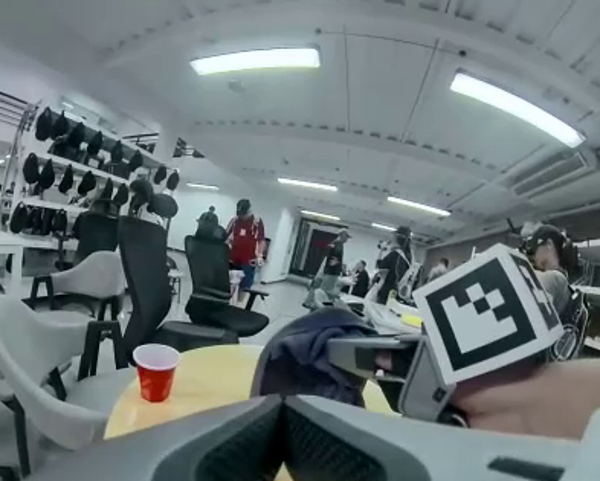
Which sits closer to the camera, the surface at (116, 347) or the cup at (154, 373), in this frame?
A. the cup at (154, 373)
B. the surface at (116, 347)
A
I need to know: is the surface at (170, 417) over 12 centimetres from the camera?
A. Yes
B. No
A
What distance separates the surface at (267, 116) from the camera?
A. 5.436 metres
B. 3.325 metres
B
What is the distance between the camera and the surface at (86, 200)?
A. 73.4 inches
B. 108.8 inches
A
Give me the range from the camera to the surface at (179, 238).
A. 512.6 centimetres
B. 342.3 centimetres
A
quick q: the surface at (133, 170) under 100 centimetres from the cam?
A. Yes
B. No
B
